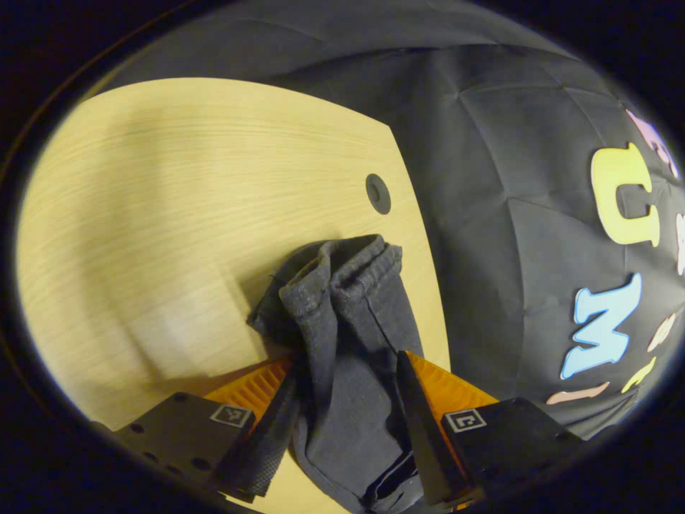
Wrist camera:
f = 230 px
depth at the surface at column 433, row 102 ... 0.560 m.
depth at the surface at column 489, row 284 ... 0.561 m.
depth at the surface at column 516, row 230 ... 0.490 m.
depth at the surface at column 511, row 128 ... 0.427 m.
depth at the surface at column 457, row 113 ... 0.523 m.
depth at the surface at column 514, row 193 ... 0.476 m.
